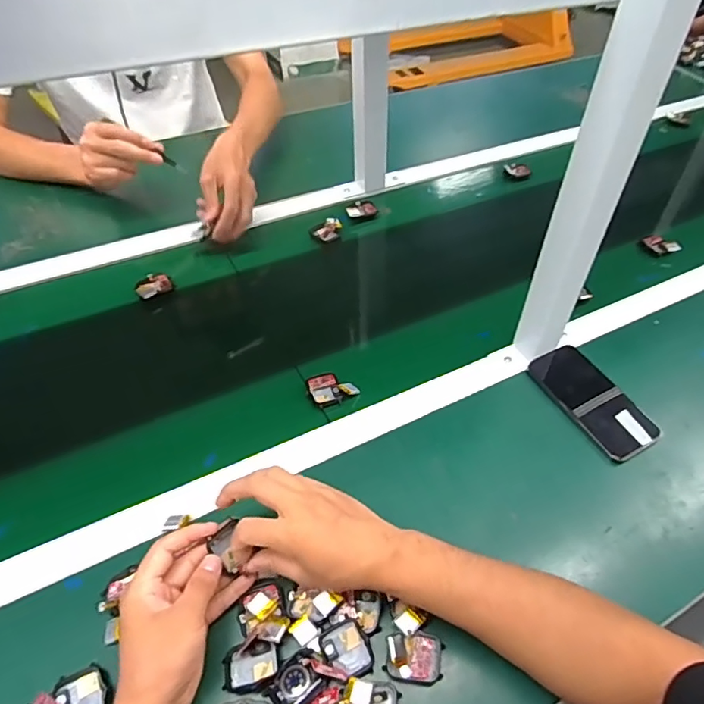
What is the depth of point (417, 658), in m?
0.42
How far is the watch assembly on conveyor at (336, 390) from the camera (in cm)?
60.3
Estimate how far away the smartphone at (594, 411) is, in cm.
61.1
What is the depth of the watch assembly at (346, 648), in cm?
42.3
